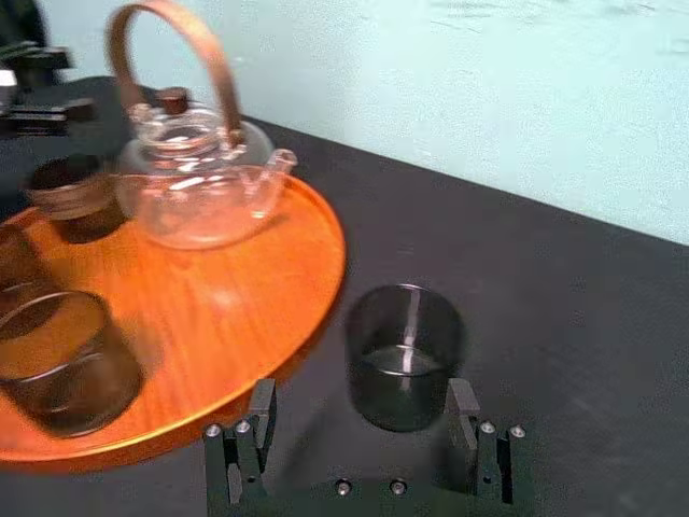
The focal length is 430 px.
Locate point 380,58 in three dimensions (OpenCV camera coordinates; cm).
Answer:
(3.5, -21.6, 44.0)

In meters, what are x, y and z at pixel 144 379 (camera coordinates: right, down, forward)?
(-0.133, 0.076, 0.278)

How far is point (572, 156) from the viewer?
38.2 cm

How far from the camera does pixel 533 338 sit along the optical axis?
290mm

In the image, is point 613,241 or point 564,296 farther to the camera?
point 613,241

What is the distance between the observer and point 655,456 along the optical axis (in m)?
0.227

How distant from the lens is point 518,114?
389 millimetres

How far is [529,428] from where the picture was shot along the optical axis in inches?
9.57

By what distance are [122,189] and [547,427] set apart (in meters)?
0.368

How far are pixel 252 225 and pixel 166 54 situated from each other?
1.567 ft

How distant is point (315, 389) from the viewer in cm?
26.9

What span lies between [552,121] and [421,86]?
5.22 inches

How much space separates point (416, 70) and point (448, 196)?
13.1 centimetres

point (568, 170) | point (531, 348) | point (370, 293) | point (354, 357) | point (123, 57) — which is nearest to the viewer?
point (354, 357)

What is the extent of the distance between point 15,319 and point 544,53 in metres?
0.424

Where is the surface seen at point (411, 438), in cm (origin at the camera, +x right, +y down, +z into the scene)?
(3.7, 9.9, 24.1)

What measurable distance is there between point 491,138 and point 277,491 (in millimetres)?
362

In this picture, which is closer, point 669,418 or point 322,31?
point 669,418

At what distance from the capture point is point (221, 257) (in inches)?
14.56

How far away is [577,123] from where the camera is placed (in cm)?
36.3

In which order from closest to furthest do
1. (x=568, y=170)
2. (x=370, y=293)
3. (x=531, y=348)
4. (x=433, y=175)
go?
(x=370, y=293)
(x=531, y=348)
(x=568, y=170)
(x=433, y=175)

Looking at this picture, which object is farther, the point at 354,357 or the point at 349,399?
the point at 349,399

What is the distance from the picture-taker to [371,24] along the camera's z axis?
423 millimetres
